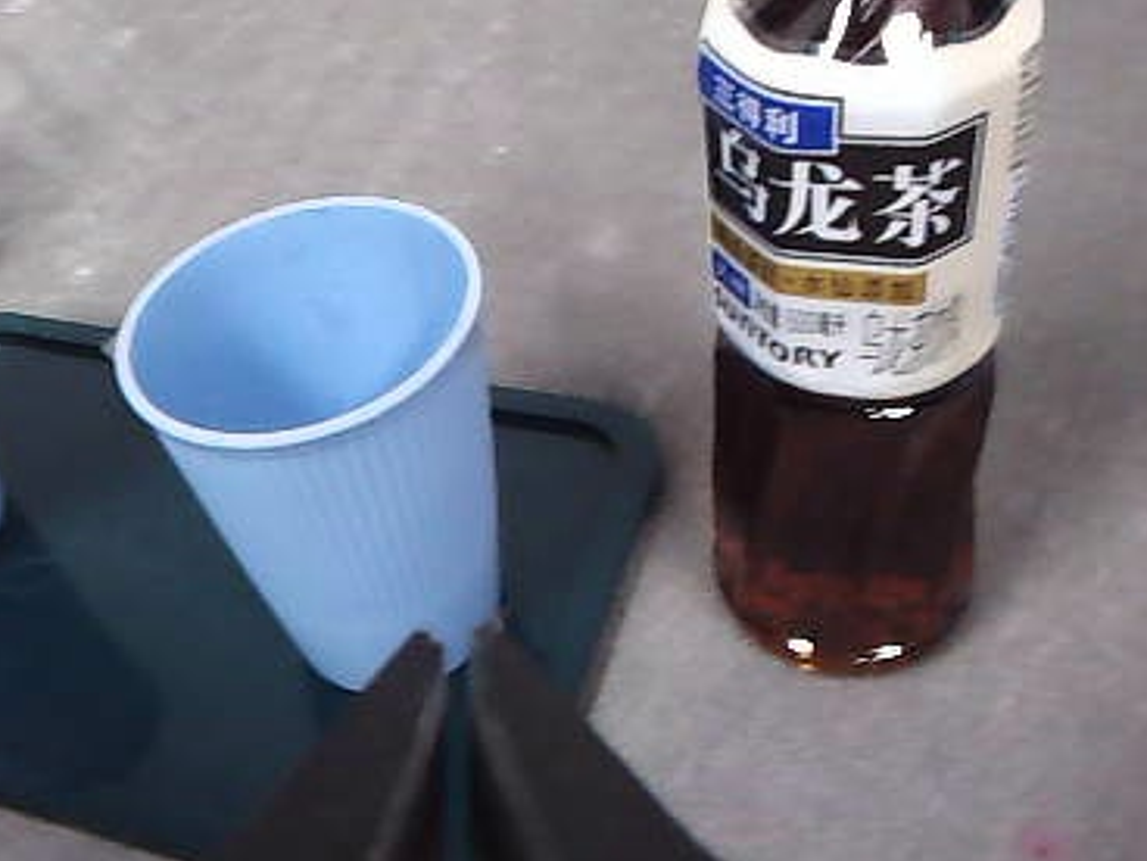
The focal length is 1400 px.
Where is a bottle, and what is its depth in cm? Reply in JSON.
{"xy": [871, 45], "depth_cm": 22.7}
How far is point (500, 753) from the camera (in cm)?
9.8
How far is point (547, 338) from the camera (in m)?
0.450
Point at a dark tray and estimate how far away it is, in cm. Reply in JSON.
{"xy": [101, 684], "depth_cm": 37.6}
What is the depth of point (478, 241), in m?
0.491
